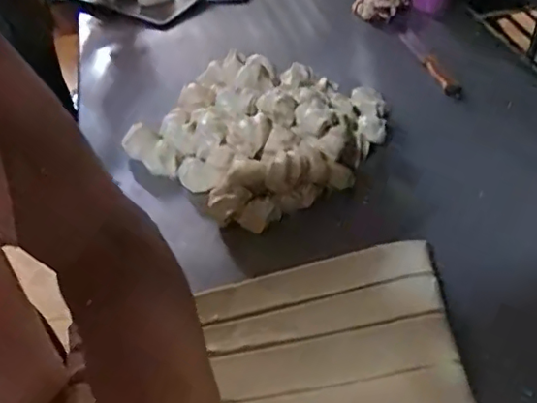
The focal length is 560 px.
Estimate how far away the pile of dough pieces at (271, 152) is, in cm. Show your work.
Edge pixels: (199, 75), (348, 187)
True size parallel to the image plane ≈ 28.9 cm
Size in pixels = √((348 - 199)² + (187 - 75)²) = 186 px
Distance = focal length · true size / size in pixels = 560 · 28.9 / 186 = 87.0 cm
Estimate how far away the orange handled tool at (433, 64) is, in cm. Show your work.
Edge pixels: (405, 32), (460, 98)
True size parallel to the image plane ≈ 15.9 cm
Size in pixels = √((460 - 405)² + (98 - 32)²) = 86 px
Distance = focal length · true size / size in pixels = 560 · 15.9 / 86 = 103.5 cm
